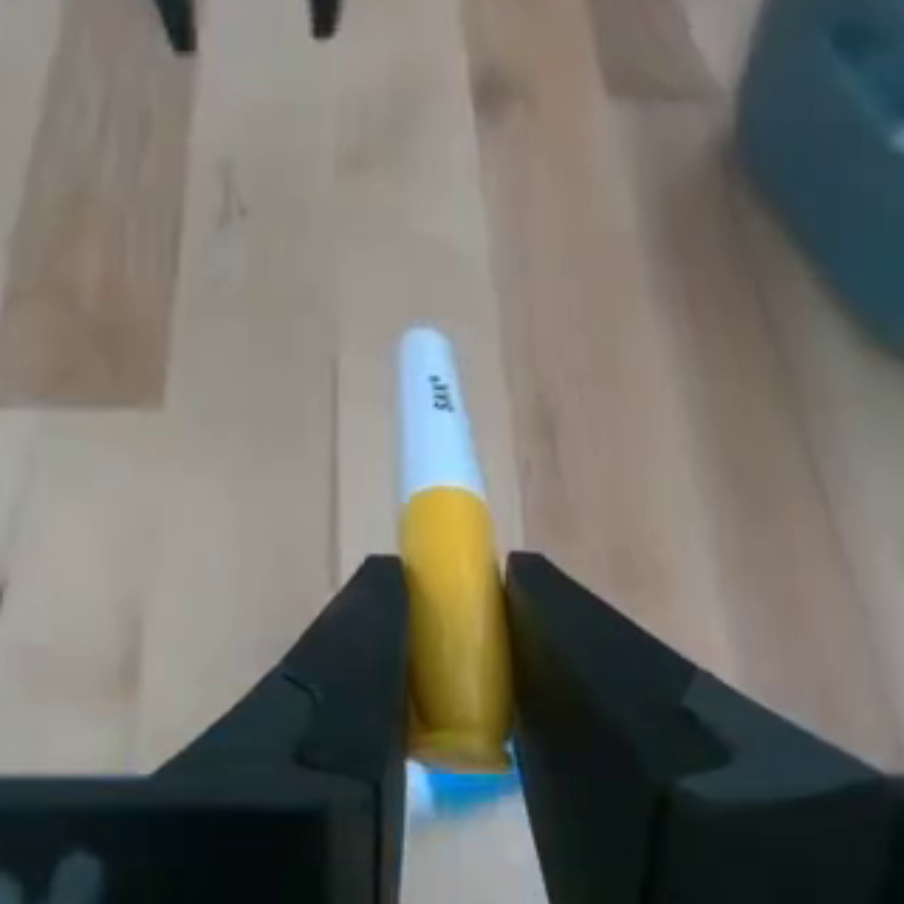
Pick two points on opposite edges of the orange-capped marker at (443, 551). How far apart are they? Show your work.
Real span ≈ 1.1 cm
Opposite edges: (399, 553), (495, 549)
Span in the image = √((495 - 399)² + (553 - 549)²) = 96 px
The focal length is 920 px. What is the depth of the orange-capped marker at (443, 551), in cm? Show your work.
Depth = focal length · real span / span in the image = 920 · 1.1 / 96 = 10.5 cm
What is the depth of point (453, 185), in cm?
27.0
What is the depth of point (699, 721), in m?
0.066
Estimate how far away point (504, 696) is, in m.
0.091
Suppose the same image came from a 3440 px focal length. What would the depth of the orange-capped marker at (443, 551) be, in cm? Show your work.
Depth = focal length · real span / span in the image = 3440 · 1.1 / 96 = 39.4 cm
